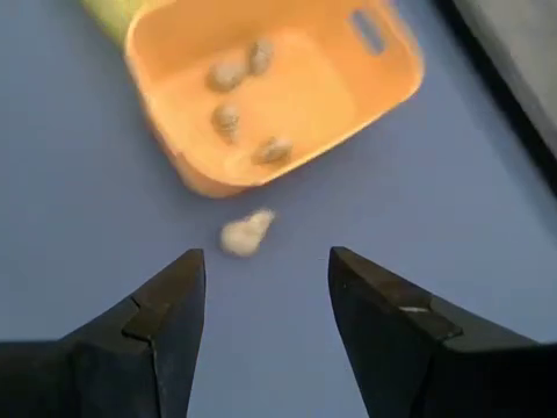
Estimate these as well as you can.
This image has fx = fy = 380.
> The single cream-white skull: still ahead of the fingertips after they advance 7 inches in the direction they face? Yes or no?
No
> The orange tray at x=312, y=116: still ahead of the fingertips after they advance 16 inches in the direction they face? Yes or no?
No
> aim check on the single cream-white skull, tolerance 2 inches
Yes or no?
Yes
> how far is the orange tray off the gripper centerline, left or right? Give it in inches.
Right 1.8 inches
